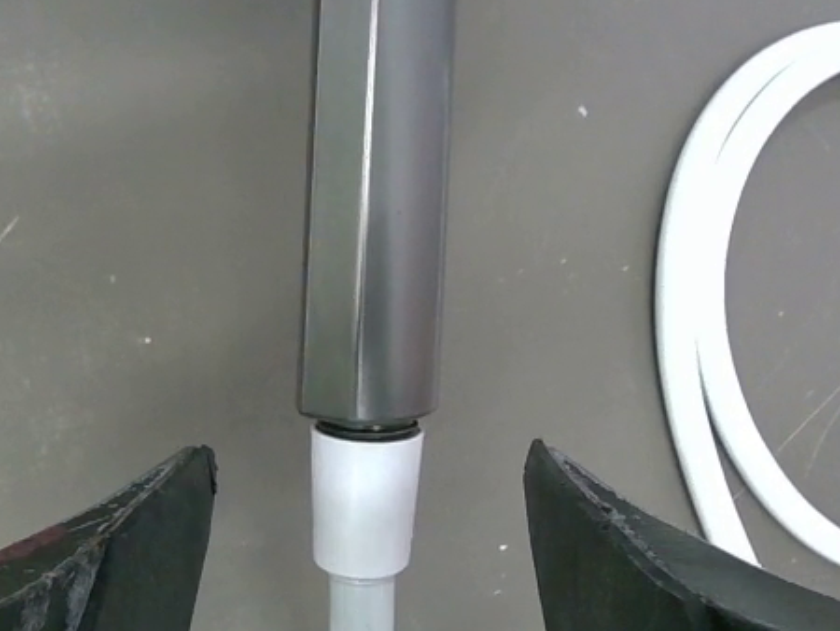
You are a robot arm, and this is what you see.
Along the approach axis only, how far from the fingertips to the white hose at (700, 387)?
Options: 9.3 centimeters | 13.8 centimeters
9.3 centimeters
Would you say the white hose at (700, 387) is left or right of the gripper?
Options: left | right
right
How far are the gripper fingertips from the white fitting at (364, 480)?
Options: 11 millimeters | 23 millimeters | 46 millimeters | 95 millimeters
11 millimeters
